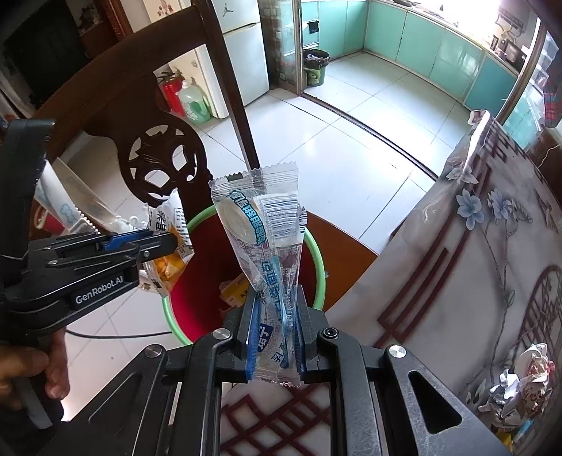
Input: Compute the depth difference, the surface at <106, 217> minus the surface at <119, 262>. In cm, please.
Output: 26.5
Input: Along the viewing direction, how far away is the surface at <92, 186> (cm)?
Output: 128.3
Input: For the surface at <256, 145> and the surface at <87, 238>, how much farther from the camera is the first (cm)?
Output: 115.6
Input: Ranking the surface at <251, 53> and the surface at <252, 393> by distance from the camera, which comes out farther?
Output: surface at <251, 53>
